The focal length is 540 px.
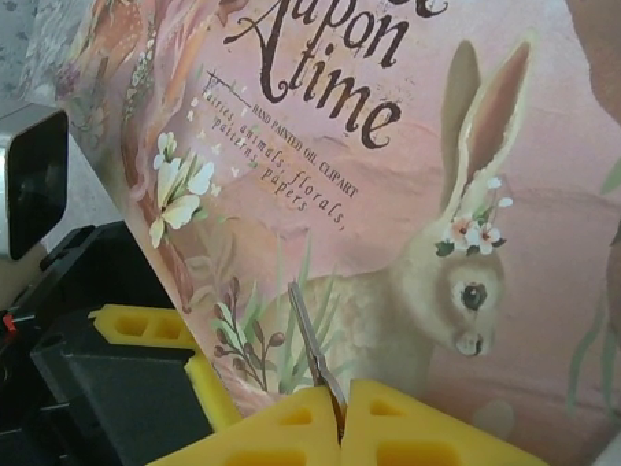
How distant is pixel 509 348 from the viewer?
0.079 metres

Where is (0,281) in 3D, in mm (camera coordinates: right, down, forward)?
(-95, 15, 168)

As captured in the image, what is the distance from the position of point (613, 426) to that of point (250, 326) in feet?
0.247

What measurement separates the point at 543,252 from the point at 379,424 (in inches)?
1.35

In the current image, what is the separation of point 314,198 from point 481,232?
0.039m

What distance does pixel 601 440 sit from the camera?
69 millimetres

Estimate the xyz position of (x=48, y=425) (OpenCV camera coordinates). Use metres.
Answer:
(-0.077, 0.057, 0.163)

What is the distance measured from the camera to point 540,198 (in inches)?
3.05

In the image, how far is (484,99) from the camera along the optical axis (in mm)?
85

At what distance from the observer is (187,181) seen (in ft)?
0.487

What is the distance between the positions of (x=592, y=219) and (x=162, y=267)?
0.375ft

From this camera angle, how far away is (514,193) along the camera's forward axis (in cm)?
8.0

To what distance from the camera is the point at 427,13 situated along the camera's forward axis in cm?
9.7

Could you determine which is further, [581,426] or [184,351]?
[184,351]

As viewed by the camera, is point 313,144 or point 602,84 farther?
point 313,144

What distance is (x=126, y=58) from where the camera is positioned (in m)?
0.187

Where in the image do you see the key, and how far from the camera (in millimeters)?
(311,341), 107 millimeters

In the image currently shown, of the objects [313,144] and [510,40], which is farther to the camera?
[313,144]
